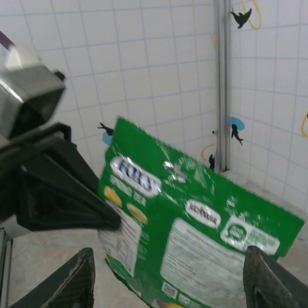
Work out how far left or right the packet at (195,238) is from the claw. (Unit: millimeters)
right by 16 mm
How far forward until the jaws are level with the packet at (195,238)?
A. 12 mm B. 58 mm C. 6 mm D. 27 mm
B. 58 mm
